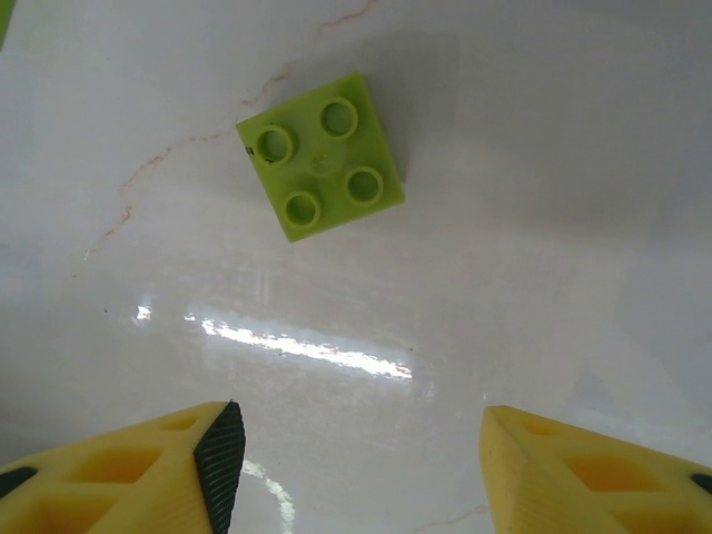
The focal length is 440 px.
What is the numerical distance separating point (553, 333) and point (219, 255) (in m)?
0.107

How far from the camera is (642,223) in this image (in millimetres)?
120

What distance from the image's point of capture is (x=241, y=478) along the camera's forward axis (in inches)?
6.77

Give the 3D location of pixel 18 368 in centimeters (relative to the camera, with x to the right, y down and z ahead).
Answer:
(-12.5, 3.8, 16.2)

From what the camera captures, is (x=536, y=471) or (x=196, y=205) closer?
(x=536, y=471)

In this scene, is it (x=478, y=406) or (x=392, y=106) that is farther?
(x=478, y=406)

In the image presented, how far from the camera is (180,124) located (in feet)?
0.401

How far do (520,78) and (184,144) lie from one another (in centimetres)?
9.3

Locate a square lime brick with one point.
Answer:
[323,156]

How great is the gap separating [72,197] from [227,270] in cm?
5.2

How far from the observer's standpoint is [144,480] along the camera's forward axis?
0.062 meters

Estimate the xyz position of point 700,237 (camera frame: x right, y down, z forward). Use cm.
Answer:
(9.6, -0.8, 12.0)

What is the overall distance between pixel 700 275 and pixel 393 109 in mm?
100

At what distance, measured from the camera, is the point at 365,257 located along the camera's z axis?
13.2cm

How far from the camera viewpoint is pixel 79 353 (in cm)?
15.6

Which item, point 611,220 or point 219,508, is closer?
point 219,508

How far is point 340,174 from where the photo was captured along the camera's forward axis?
104mm

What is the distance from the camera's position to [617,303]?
0.130 metres
